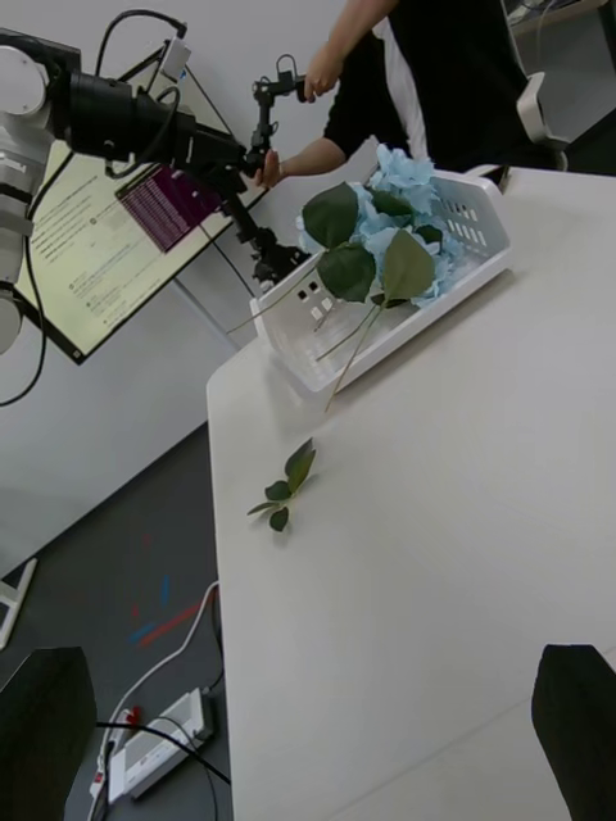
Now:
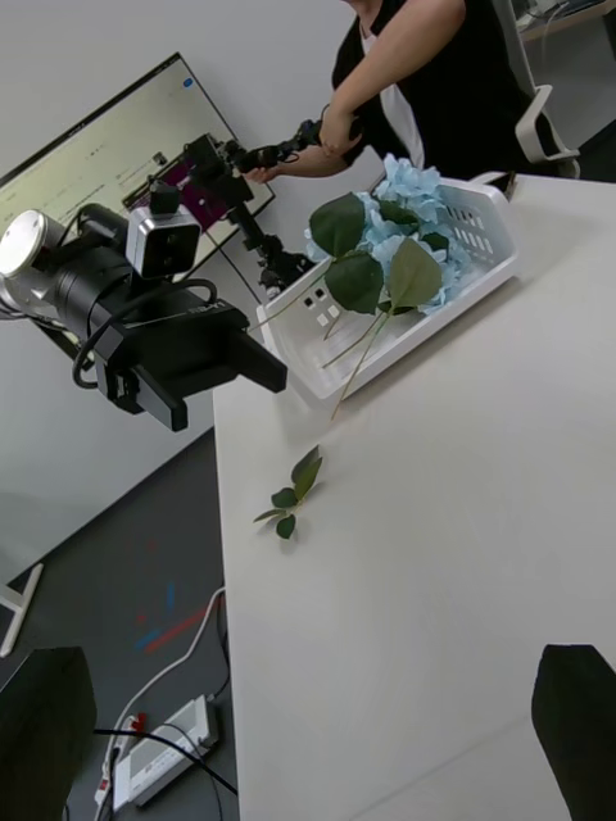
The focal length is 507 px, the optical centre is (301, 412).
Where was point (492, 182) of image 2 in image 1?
[486, 175]
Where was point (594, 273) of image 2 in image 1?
[587, 266]
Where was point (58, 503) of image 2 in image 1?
[52, 498]
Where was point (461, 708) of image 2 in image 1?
[452, 698]
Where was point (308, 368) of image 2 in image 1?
[301, 361]
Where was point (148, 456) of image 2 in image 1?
[142, 450]
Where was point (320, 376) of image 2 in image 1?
[313, 369]
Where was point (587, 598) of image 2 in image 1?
[577, 589]
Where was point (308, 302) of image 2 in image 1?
[302, 294]
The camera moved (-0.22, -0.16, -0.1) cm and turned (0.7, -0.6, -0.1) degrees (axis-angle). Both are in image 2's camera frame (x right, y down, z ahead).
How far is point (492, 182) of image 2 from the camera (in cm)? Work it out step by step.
Same point in image 1: (486, 175)
Lens distortion: small
Corrected for the turn = (486, 175) rotated by (-0.7, 0.6, 0.1) degrees = (491, 182)
Parallax in x = 491 - 492 = -1 px, too small to triangulate
Depth: about 90.3 cm
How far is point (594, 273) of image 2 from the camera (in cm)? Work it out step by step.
Same point in image 1: (587, 266)
Lens distortion: small
Corrected for the turn = (587, 266) rotated by (-0.7, 0.6, 0.1) degrees = (593, 272)
Parallax in x = 593 - 594 = -1 px, too small to triangulate
Depth: about 59.3 cm
